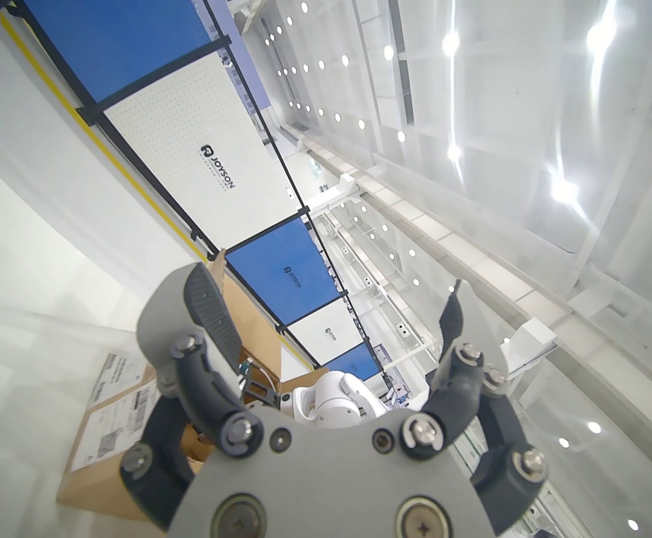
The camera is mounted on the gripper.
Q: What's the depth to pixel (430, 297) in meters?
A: 11.61 meters
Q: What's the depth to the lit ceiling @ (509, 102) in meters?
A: 6.61 meters
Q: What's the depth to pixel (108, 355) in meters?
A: 0.38 meters
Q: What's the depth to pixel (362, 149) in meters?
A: 13.25 meters
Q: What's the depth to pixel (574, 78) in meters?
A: 4.94 meters
